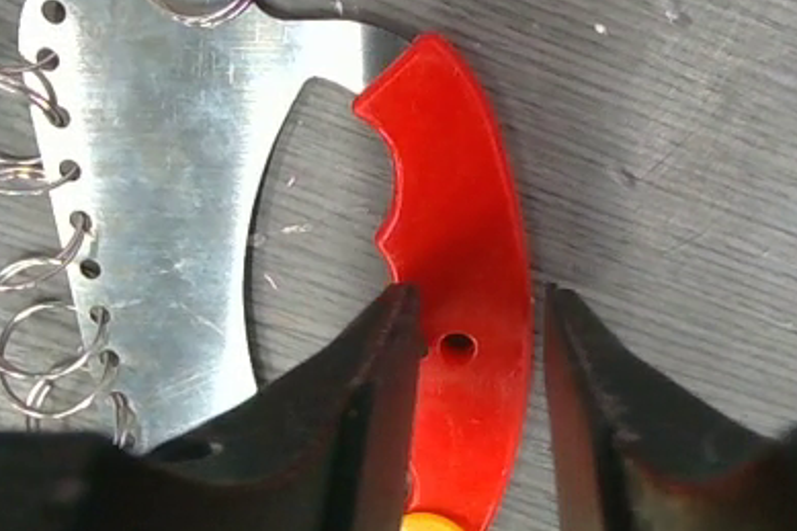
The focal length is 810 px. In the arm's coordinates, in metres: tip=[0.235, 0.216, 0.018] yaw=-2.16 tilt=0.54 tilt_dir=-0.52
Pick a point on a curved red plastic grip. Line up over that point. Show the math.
Curved red plastic grip: pixel (449, 238)
Spot straight below the gripper: (479, 303)
Error right in the image: about -0.005 m
Error up in the image: about 0.012 m
Image right, in the arm's axes = (cos(yaw), sin(yaw)) = (cos(-2.16), sin(-2.16)) = (-0.556, -0.831)
Image up, in the arm's axes = (-sin(yaw), cos(yaw)) = (0.831, -0.556)
Move = error right * image right + error up * image up = -0.005 * (-0.556, -0.831) + 0.012 * (0.831, -0.556) = (0.013, -0.003) m
New position = tip + move = (0.235, 0.216) + (0.013, -0.003) = (0.248, 0.213) m
Distance to move = sqrt(0.013^2 + (-0.003)^2) = 0.013 m
Lined up to begin with (within 0.02 m)? 0.013 < 0.02, so yes
